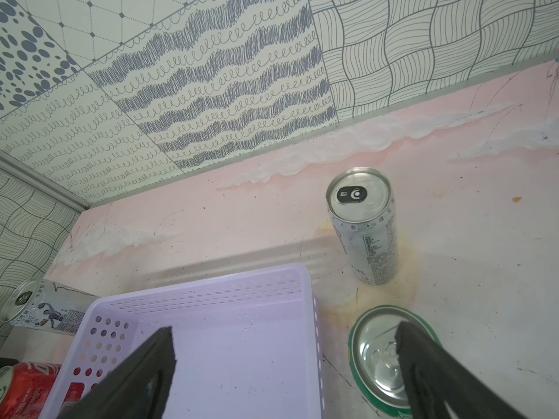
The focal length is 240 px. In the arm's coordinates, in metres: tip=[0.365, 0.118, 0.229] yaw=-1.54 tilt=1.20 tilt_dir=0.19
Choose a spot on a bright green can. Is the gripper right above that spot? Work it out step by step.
Bright green can: at (372, 357)
Going straight down, the gripper lands at: (362, 389)
Error right in the image ≈ 0.024 m
Error up in the image ≈ 0.008 m
Image right, in the arm's axes = (cos(yaw), sin(yaw)) = (cos(-1.54), sin(-1.54)) = (0.031, -1.000)
Image up, in the arm's axes = (-sin(yaw), cos(yaw)) = (1.000, 0.031)
Move = error right · image right + error up · image up = 0.024 · (0.031, -1.000) + 0.008 · (1.000, 0.031) = (0.009, -0.024) m
Target = tip + move = (0.365, 0.118) + (0.009, -0.024) = (0.374, 0.094) m
Length of the move = √(0.009² + (-0.024)²) = 0.026 m
Lined up (within 0.02 m)? 0.026 ≥ 0.02, so no
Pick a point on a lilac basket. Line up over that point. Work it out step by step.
Lilac basket: at (242, 319)
Going straight down, the gripper lands at: (362, 389)
Error right in the image ≈ -0.148 m
Error up in the image ≈ 0.078 m
Image right, in the arm's axes = (cos(yaw), sin(yaw)) = (cos(-1.54), sin(-1.54)) = (0.031, -1.000)
Image up, in the arm's axes = (-sin(yaw), cos(yaw)) = (1.000, 0.031)
Move = error right · image right + error up · image up = -0.148 · (0.031, -1.000) + 0.078 · (1.000, 0.031) = (0.073, 0.150) m
Target = tip + move = (0.365, 0.118) + (0.073, 0.150) = (0.438, 0.268) m
Length of the move = √(0.073² + 0.150²) = 0.167 m
Lined up before moving (within 0.02 m)? 0.167 ≥ 0.02, so no
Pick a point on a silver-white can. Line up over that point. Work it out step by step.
Silver-white can: at (361, 202)
Going straight down, the gripper lands at: (362, 389)
Error right in the image ≈ 0.041 m
Error up in the image ≈ 0.106 m
Image right, in the arm's axes = (cos(yaw), sin(yaw)) = (cos(-1.54), sin(-1.54)) = (0.031, -1.000)
Image up, in the arm's axes = (-sin(yaw), cos(yaw)) = (1.000, 0.031)
Move = error right · image right + error up · image up = 0.041 · (0.031, -1.000) + 0.106 · (1.000, 0.031) = (0.107, -0.038) m
Target = tip + move = (0.365, 0.118) + (0.107, -0.038) = (0.472, 0.080) m
Length of the move = √(0.107² + (-0.038)²) = 0.114 m
Lined up before moving (within 0.02 m)? 0.114 ≥ 0.02, so no
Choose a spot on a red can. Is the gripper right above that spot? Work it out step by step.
Red can: at (15, 391)
Going straight down, the gripper lands at: (362, 389)
Error right in the image ≈ -0.389 m
Error up in the image ≈ -0.001 m
Image right, in the arm's axes = (cos(yaw), sin(yaw)) = (cos(-1.54), sin(-1.54)) = (0.031, -1.000)
Image up, in the arm's axes = (-sin(yaw), cos(yaw)) = (1.000, 0.031)
Move = error right · image right + error up · image up = -0.389 · (0.031, -1.000) + (-0.001) · (1.000, 0.031) = (-0.013, 0.389) m
Target = tip + move = (0.365, 0.118) + (-0.013, 0.389) = (0.352, 0.507) m
Length of the move = √((-0.013)² + 0.389²) = 0.389 m
Lined up (within 0.02 m)? 0.389 ≥ 0.02, so no
